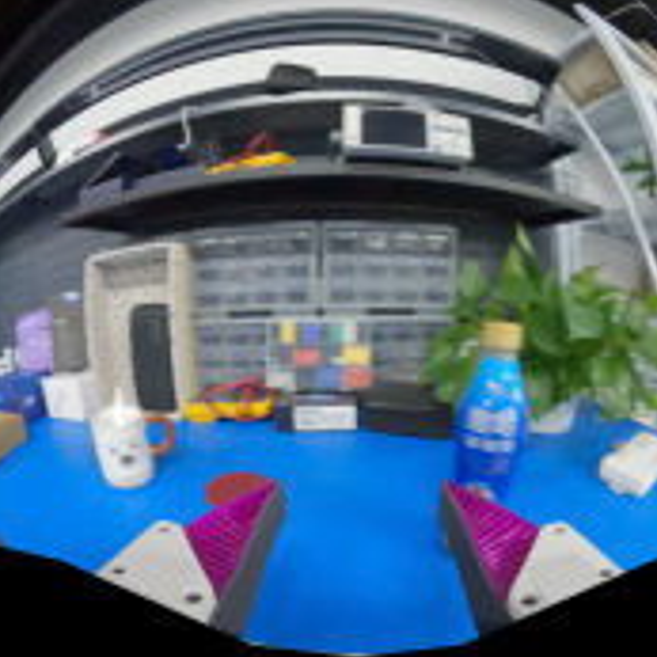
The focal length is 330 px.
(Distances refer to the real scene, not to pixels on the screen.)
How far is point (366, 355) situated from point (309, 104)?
1.802 ft

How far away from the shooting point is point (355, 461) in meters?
0.455

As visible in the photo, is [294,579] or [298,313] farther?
[298,313]

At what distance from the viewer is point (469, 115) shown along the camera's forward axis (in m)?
0.566

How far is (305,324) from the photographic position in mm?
628

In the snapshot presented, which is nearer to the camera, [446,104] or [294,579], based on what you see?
[294,579]

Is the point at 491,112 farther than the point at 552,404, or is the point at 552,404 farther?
the point at 491,112

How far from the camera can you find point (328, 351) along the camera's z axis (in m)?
0.625

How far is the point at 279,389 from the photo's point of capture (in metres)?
0.624

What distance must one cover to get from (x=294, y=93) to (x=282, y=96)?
0.083 feet

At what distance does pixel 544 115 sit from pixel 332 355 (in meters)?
0.979

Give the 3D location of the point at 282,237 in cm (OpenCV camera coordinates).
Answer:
(-9.5, -18.6, 65.6)

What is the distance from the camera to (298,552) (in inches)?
10.55

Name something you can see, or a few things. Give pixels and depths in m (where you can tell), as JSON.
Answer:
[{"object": "blue table", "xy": [351, 503], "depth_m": 0.352}, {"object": "green plant", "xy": [579, 328], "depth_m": 0.273}, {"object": "blue water bottle", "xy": [495, 419]}, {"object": "white mug", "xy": [127, 442], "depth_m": 0.342}]

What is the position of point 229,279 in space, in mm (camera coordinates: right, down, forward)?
(-208, -105, 670)

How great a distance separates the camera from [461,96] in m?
0.712

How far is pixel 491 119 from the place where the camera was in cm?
55.8

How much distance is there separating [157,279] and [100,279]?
156 millimetres
